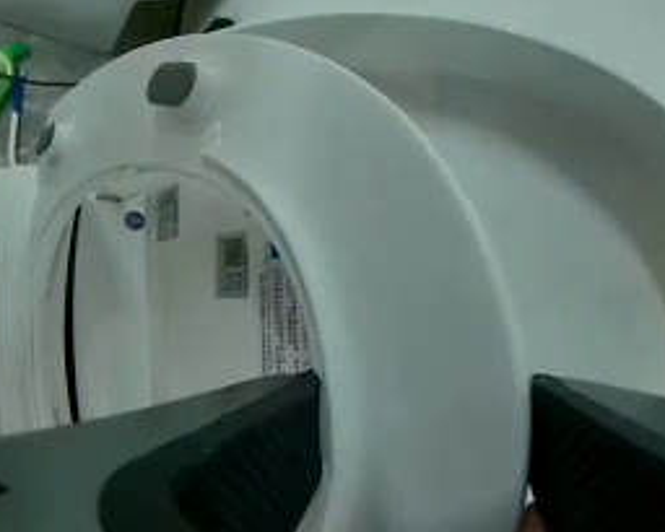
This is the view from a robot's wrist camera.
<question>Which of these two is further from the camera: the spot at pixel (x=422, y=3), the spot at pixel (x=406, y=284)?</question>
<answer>The spot at pixel (x=422, y=3)</answer>
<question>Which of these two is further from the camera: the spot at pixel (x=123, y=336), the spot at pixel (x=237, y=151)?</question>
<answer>The spot at pixel (x=123, y=336)</answer>
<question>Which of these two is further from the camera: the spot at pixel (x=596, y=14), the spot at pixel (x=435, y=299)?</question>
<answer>The spot at pixel (x=596, y=14)</answer>
